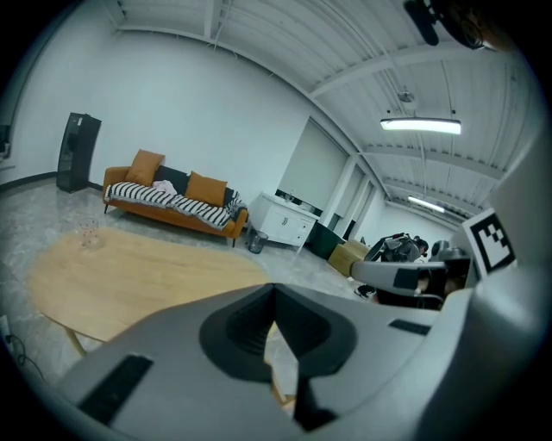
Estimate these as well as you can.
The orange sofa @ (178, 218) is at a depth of 4 feet.
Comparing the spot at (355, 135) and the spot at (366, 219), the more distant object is the spot at (366, 219).
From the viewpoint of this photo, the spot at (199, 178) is 5 feet away.
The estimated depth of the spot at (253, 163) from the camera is 6 feet.
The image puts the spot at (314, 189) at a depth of 9 feet.
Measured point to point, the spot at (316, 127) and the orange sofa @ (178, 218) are 9 feet apart.
